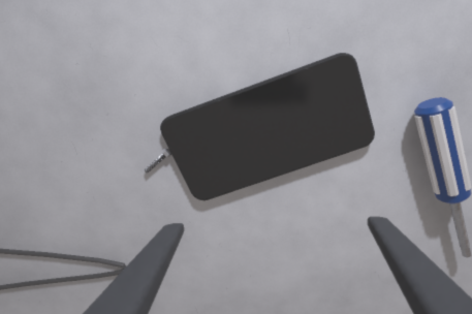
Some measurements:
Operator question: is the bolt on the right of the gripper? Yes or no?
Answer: No.
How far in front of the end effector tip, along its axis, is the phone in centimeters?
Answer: 12 cm.
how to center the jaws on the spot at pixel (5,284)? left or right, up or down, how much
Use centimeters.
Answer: Left by 23 cm, down by 14 cm.
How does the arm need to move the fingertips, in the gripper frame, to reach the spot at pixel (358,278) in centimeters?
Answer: Right by 8 cm, down by 14 cm, forward by 13 cm.
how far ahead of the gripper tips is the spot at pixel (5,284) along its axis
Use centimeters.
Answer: 12 cm.
